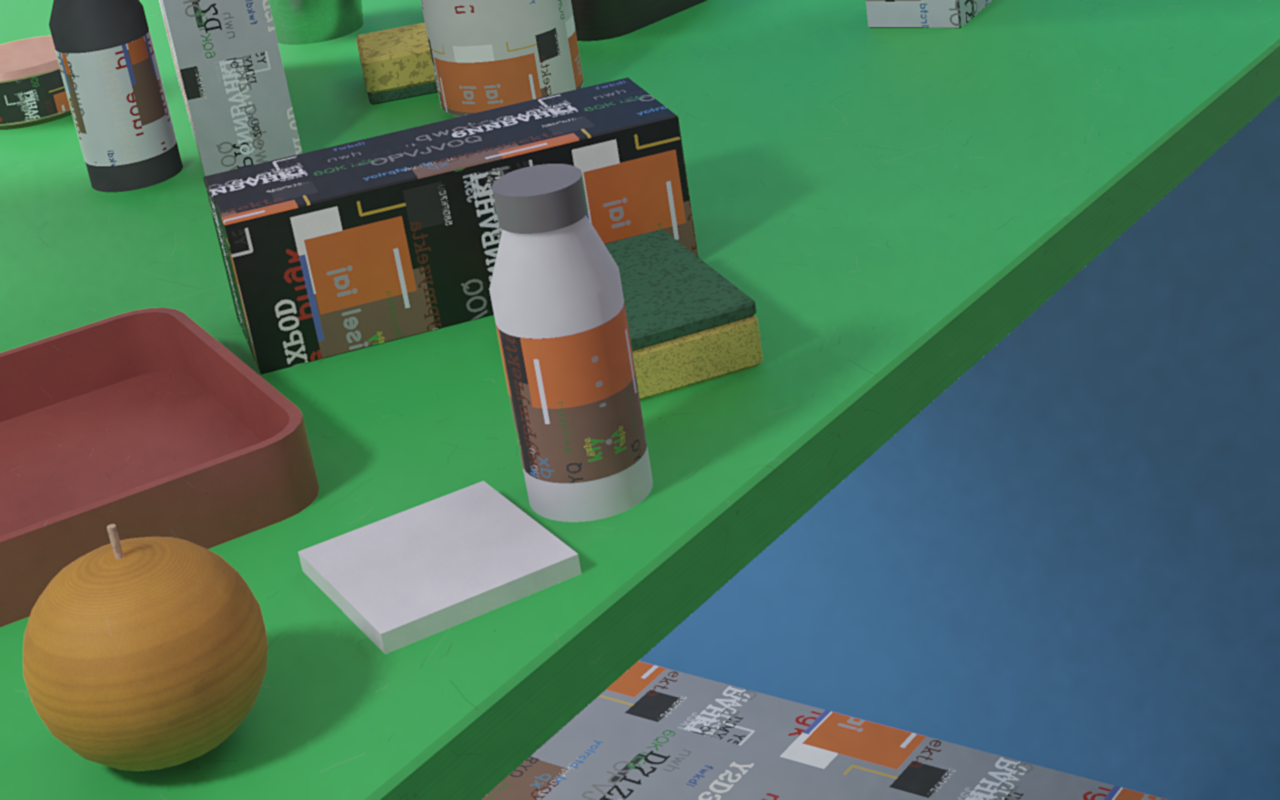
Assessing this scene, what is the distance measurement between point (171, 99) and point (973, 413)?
0.800 m

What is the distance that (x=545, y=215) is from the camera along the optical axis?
0.697 metres

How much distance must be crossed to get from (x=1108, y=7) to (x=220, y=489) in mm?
649

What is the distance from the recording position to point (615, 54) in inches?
49.26

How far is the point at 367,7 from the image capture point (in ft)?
4.721

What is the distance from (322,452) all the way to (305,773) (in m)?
0.216

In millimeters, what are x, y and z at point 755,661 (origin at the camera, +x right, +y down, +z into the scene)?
(114, 257, 2118)

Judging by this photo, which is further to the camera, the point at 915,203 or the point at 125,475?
the point at 915,203

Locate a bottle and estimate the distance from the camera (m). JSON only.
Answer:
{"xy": [566, 350], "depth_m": 0.710}

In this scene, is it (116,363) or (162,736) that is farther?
(116,363)

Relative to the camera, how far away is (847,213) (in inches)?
38.02

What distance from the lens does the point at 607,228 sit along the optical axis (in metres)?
0.918

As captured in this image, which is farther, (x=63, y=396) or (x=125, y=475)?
(x=63, y=396)

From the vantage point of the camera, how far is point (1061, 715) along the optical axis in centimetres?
191.8

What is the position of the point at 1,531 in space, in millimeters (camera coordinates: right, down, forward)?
(-234, 48, 789)

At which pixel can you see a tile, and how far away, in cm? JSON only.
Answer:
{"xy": [437, 565], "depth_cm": 70.8}

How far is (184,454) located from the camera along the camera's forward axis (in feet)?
2.713

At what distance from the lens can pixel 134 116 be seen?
113.5 cm

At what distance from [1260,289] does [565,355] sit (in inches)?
40.94
